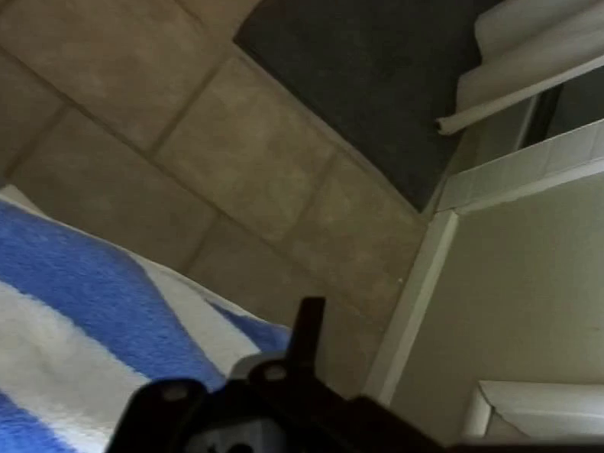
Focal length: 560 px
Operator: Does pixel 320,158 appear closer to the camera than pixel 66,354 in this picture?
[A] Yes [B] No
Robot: B
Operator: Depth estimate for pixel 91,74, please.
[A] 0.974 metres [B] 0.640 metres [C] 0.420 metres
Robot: A
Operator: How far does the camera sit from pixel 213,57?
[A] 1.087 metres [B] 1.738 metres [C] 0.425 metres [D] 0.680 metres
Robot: A
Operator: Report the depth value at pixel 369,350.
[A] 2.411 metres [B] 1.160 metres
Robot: B
